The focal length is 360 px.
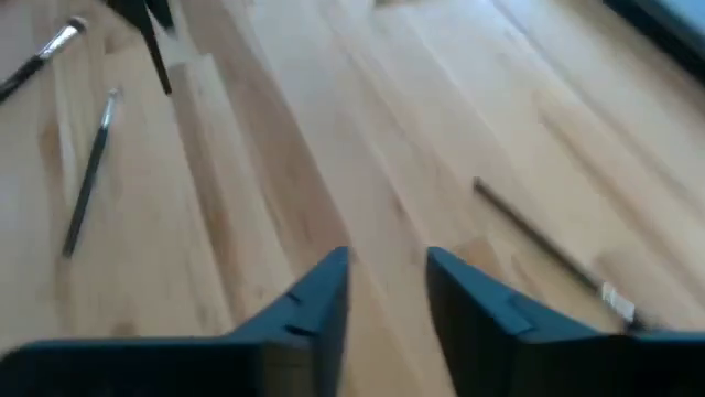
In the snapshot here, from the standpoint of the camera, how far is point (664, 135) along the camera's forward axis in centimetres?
27.5

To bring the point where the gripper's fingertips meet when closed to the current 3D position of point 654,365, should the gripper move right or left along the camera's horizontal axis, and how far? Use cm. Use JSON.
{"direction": "right", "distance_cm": 1.9}

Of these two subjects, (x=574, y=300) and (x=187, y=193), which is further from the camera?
(x=187, y=193)

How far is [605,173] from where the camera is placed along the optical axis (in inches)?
10.28

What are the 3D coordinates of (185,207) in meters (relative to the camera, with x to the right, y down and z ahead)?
(-0.124, 0.007, 0.253)

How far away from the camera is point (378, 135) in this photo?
27.8 centimetres

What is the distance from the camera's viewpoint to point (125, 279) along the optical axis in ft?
0.756

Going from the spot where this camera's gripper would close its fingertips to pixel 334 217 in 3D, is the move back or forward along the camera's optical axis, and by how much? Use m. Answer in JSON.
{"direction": "forward", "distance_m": 0.139}

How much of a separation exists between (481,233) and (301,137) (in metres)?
0.151

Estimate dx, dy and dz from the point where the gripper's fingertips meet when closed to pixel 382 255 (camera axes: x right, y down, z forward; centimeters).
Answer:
(0.5, 1.9, 12.7)

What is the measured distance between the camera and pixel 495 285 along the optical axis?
0.261 ft

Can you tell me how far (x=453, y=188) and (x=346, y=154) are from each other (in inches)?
3.25

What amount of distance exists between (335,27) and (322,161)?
14.8 cm

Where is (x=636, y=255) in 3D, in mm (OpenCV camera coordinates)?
(183, 38, 234)

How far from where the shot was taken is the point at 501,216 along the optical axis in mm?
247

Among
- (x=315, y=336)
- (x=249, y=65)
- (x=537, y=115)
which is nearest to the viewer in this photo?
(x=315, y=336)

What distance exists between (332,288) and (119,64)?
0.345 meters

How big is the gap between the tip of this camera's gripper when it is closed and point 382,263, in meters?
0.127

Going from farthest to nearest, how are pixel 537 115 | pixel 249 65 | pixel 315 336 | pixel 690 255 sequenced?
1. pixel 249 65
2. pixel 537 115
3. pixel 690 255
4. pixel 315 336

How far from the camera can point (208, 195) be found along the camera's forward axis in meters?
0.256

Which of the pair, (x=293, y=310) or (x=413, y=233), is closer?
(x=293, y=310)

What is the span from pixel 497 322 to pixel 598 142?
10.65 inches

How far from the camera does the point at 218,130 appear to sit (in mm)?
282

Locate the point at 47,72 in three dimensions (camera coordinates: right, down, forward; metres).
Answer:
(-0.275, -0.111, 0.311)

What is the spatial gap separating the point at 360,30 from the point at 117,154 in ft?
0.760

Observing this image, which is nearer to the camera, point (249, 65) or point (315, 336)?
point (315, 336)

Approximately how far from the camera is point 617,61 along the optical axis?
0.309 metres
